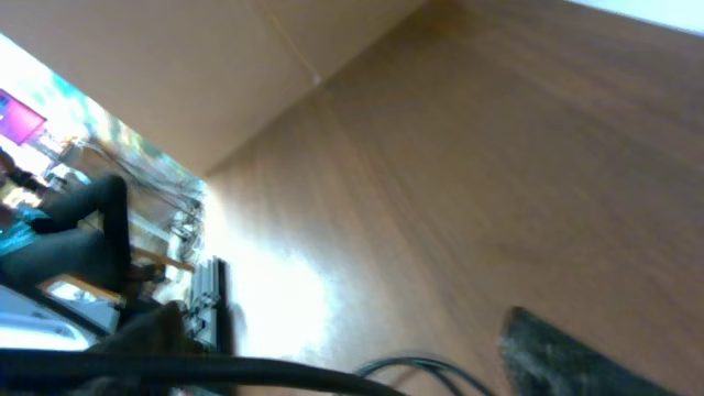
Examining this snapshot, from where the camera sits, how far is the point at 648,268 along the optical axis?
312 mm

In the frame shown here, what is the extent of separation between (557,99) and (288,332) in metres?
0.479

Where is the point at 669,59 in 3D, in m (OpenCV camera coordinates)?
(0.375, -0.160, 0.414)

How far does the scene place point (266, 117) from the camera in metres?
0.918

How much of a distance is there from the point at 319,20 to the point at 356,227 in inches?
20.98

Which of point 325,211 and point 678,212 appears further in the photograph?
point 325,211

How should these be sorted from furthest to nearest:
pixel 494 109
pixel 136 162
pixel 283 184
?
1. pixel 136 162
2. pixel 283 184
3. pixel 494 109

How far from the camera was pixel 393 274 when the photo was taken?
0.454 metres

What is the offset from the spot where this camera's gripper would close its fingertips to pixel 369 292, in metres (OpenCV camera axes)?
(0.026, 0.088, 0.363)

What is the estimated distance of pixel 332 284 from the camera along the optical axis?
1.632 ft

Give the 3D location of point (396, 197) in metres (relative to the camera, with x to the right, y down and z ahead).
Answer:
(0.070, 0.001, 0.526)

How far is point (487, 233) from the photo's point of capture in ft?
1.358

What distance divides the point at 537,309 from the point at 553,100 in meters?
0.285

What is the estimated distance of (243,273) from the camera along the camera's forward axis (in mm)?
620

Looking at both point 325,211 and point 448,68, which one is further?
point 448,68

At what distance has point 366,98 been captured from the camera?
72.5 cm

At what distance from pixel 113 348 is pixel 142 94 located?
0.898 metres

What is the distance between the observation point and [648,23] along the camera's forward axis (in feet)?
1.508

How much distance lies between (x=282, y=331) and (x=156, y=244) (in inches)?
89.23

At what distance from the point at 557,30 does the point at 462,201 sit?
32.6cm

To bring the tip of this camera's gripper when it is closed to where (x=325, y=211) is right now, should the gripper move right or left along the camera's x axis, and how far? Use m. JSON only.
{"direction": "left", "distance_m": 0.039}

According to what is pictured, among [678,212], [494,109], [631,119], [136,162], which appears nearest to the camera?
[678,212]

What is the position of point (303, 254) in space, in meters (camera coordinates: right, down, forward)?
(-0.072, 0.092, 0.564)

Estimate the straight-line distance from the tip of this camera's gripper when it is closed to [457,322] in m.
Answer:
0.318

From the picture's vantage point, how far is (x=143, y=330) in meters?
0.076

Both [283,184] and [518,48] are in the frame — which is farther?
[283,184]

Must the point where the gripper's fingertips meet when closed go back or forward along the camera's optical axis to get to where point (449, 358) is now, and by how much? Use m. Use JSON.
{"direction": "forward", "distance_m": 0.264}
